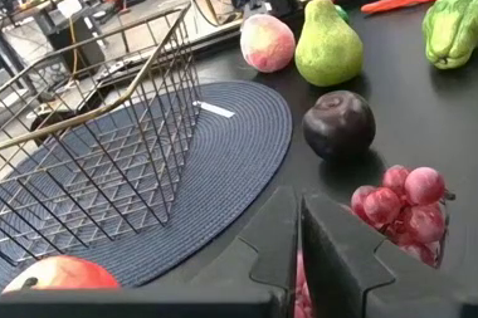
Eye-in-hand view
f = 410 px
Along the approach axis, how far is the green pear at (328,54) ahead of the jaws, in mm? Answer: 299
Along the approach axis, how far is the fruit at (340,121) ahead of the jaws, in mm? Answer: 184
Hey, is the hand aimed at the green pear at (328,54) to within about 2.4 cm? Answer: No.
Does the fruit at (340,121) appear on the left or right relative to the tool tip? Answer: right
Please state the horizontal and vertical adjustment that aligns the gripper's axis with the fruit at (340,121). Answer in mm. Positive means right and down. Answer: 46, 37
